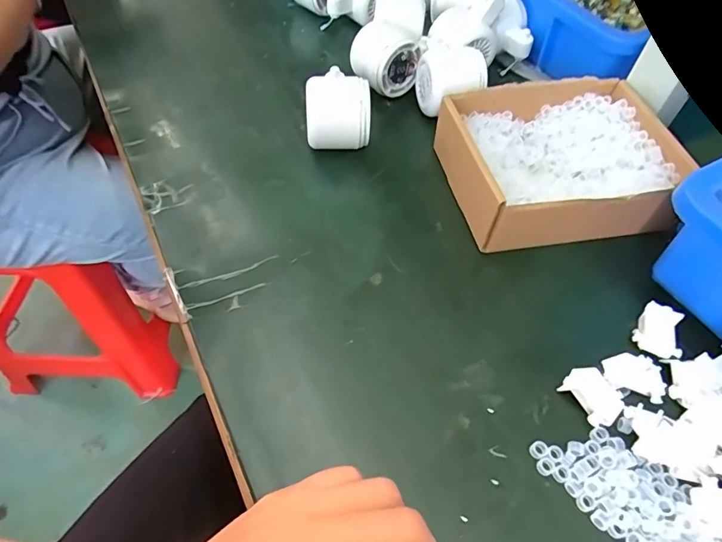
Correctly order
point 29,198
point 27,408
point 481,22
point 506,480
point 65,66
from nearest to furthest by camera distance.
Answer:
1. point 506,480
2. point 481,22
3. point 29,198
4. point 65,66
5. point 27,408

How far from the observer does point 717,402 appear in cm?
28.0

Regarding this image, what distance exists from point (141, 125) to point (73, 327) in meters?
0.945

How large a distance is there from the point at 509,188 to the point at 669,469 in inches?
8.17

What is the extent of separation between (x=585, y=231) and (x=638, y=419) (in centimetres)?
14.5

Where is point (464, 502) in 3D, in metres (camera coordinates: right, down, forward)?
(0.055, 0.124, 0.248)

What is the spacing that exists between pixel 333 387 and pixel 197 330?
0.310ft

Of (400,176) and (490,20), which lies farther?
(490,20)

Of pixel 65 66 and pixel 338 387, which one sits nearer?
pixel 338 387

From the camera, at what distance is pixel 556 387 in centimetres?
29.0

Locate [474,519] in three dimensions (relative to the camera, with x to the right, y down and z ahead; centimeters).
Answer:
(5.9, 13.0, 24.3)

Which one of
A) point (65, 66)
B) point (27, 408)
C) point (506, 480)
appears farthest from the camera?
point (27, 408)

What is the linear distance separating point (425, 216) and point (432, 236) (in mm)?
21

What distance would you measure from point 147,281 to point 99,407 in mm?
374

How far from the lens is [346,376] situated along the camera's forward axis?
288 mm

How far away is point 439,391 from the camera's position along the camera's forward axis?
0.286 meters

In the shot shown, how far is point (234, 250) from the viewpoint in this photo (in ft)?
1.105

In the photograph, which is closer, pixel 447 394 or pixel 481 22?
pixel 447 394

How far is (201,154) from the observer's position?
404mm

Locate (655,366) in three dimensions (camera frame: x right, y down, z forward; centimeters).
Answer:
(18.7, 6.1, 29.5)

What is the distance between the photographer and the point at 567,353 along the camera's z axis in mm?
305

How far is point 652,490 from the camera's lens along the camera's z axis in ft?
0.813

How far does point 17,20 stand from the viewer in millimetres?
460
